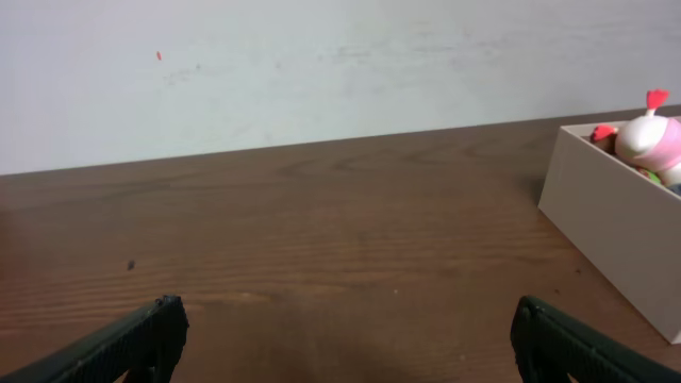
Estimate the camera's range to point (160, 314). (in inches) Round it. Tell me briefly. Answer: The estimated depth of point (160, 314) from the camera is 3 in.
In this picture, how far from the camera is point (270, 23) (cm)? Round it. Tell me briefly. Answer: In camera coordinates, point (270, 23) has a depth of 51 cm.
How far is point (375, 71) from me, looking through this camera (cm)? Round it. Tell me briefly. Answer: From where the picture was taken, point (375, 71) is about 56 cm away.
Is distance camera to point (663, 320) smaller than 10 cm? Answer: no
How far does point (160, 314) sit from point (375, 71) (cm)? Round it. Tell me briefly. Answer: Measured in 3D, the distance from point (375, 71) to point (160, 314) is 54 cm.
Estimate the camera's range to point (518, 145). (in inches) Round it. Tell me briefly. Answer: Measured from the camera, point (518, 145) is 22 in away.
